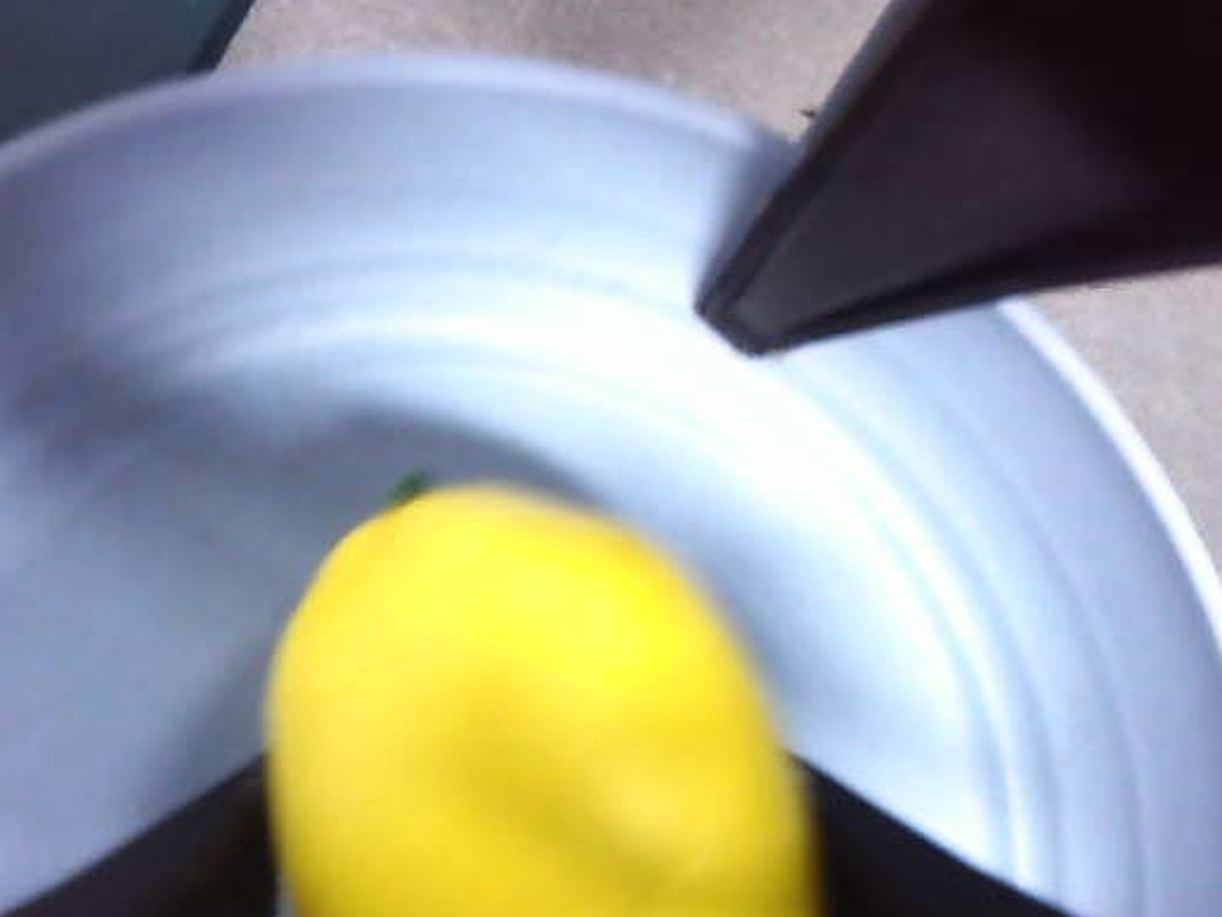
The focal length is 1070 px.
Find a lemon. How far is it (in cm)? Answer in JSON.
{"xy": [547, 844], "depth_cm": 9.7}
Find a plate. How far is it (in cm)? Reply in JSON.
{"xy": [86, 400], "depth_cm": 14.1}
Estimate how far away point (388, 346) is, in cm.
15.5
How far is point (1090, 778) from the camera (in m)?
0.145
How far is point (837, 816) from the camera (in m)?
0.110
